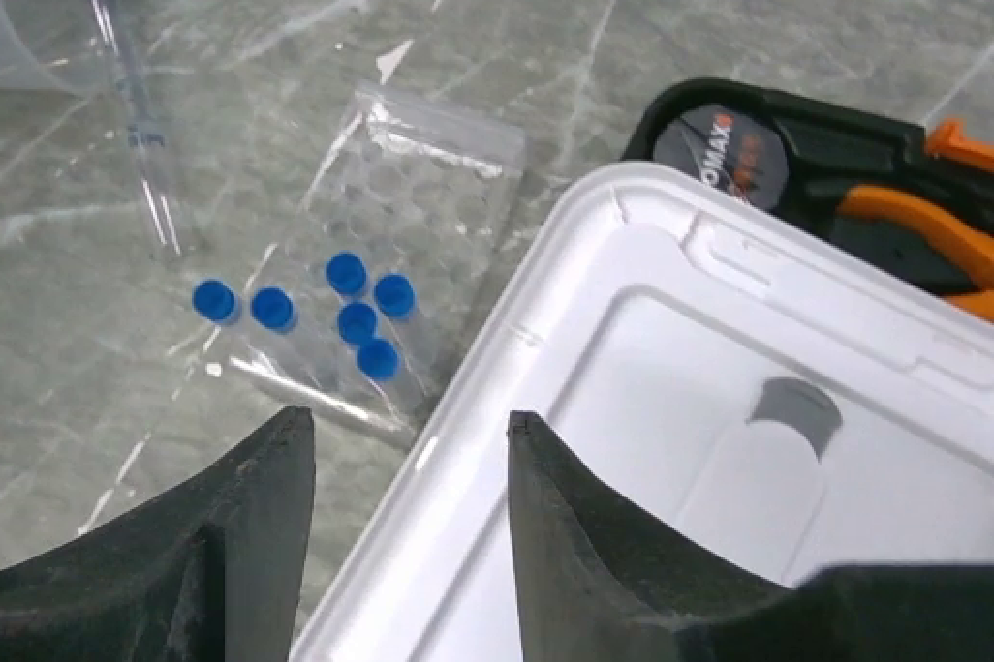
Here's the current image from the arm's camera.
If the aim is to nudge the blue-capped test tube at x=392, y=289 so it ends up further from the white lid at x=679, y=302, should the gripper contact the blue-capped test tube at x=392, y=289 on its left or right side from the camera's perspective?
right
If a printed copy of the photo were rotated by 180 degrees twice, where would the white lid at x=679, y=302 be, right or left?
right
